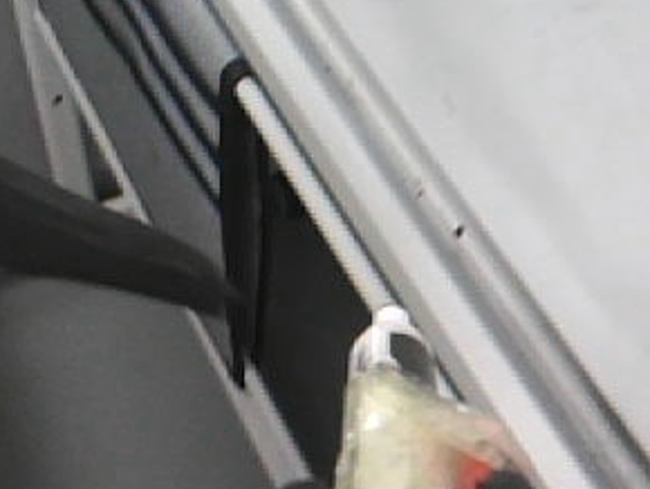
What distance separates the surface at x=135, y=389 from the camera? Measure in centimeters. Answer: Approximately 127.7 centimeters.
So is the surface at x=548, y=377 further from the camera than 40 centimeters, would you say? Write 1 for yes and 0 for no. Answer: 0
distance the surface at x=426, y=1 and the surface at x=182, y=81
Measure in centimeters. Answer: Approximately 29.5 centimeters.
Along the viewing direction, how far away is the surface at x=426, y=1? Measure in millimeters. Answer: Approximately 304 millimeters.
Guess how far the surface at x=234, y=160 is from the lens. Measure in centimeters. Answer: Approximately 56.0 centimeters.
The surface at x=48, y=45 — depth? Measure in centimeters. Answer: Approximately 103.2 centimeters.
